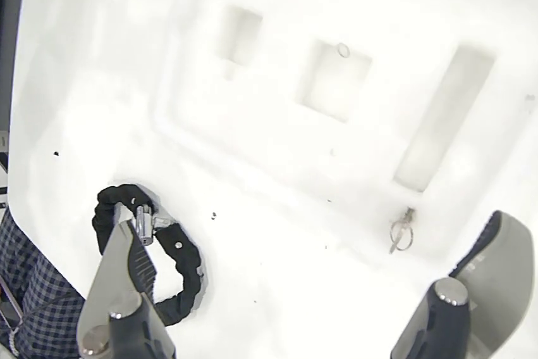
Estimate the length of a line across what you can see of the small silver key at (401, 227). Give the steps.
Physical size ≈ 2.8 cm
Edge pixels: (400, 251), (403, 212)
Apparent size = √((403 − 400)² + (251 − 212)²) = 39 px
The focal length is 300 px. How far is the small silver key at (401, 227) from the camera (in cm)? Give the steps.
Depth = focal length × physical size ÷ apparent size = 300 × 2.8 ÷ 39 = 21.5 cm
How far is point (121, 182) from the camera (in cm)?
40.0
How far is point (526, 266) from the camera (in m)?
0.085
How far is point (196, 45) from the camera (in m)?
0.262
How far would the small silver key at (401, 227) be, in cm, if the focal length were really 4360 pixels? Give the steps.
Depth = focal length × physical size ÷ apparent size = 4360 × 2.8 ÷ 39 = 313.0 cm
